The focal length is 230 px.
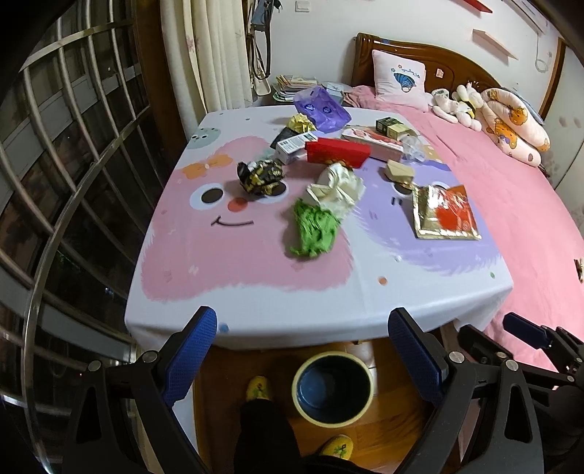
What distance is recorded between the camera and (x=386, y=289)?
0.928ft

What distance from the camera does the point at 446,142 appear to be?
83.6cm

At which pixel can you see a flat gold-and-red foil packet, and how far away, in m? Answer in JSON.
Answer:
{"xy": [445, 213], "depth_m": 0.335}

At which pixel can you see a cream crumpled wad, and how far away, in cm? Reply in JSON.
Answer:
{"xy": [337, 187], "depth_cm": 29.9}

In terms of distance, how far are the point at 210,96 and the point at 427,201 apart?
74.6 centimetres

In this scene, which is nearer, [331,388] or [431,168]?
[431,168]

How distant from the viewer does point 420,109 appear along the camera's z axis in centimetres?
106.4

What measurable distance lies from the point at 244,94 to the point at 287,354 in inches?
45.01

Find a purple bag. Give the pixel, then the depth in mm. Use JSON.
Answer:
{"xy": [322, 107], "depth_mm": 490}

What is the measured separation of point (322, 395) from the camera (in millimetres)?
725

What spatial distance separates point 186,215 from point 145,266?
0.113 metres

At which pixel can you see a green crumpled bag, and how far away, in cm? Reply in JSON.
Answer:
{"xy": [315, 230], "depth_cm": 28.7}

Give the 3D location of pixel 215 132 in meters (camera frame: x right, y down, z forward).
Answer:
(-0.228, -0.312, 0.514)

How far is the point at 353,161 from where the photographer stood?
1.164 feet

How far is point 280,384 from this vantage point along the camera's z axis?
2.470ft

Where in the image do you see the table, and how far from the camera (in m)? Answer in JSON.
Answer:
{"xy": [255, 321], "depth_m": 0.256}

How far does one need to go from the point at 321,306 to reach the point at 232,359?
0.713m

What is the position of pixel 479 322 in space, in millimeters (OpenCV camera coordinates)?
(401, 166, 367)

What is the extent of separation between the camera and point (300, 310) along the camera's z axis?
26.6 centimetres

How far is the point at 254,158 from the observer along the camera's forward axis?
437 millimetres

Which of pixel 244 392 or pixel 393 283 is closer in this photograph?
pixel 393 283

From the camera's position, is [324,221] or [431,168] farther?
[431,168]

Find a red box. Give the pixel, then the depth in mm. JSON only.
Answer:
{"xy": [337, 152], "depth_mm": 343}
